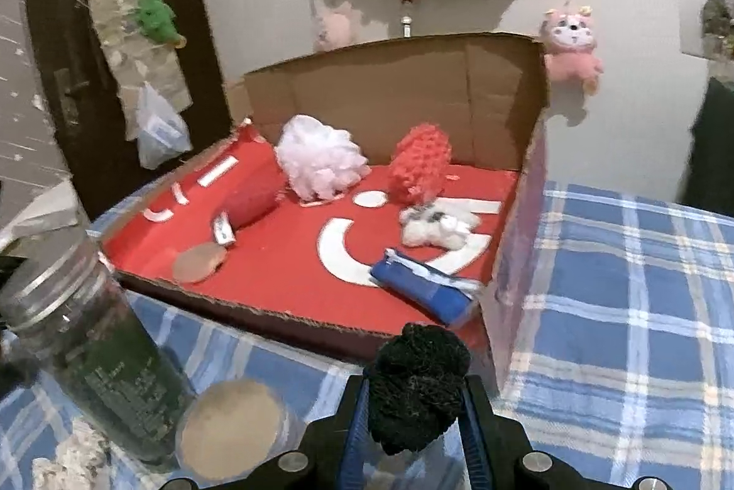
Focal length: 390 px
compared to the tan-lidded jar, the small white plush is more to the right in this shot.
Taking the black fuzzy ball as reference, the tan-lidded jar appears on the left side in the photo.
To place the blue packet at the tan-lidded jar, the robot would have to move it horizontally to the left in the image.
the black fuzzy ball is the destination; in depth from the camera, the small white plush goes closer
toward the tan-lidded jar, the camera-relative depth direction for the blue packet: closer
The tan-lidded jar is the target; the vertical direction the small white plush needs to travel in the image is down.
Vertical direction in the photo, the black fuzzy ball to the small white plush: up.
The blue packet is the target; the vertical direction the black fuzzy ball needs to travel in the image is up.
